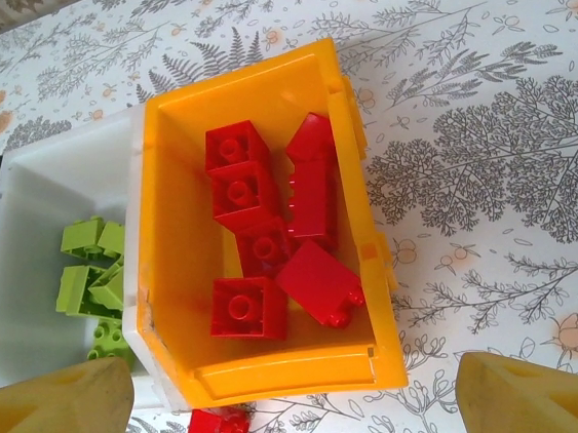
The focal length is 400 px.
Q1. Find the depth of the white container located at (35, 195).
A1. Approximately 28.1 cm

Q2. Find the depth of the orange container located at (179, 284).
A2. Approximately 21.9 cm

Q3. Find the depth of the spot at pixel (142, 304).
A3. Approximately 19.8 cm

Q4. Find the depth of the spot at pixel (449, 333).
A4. Approximately 21.9 cm

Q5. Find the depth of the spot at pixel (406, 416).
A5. Approximately 21.3 cm

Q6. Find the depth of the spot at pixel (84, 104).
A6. Approximately 39.5 cm

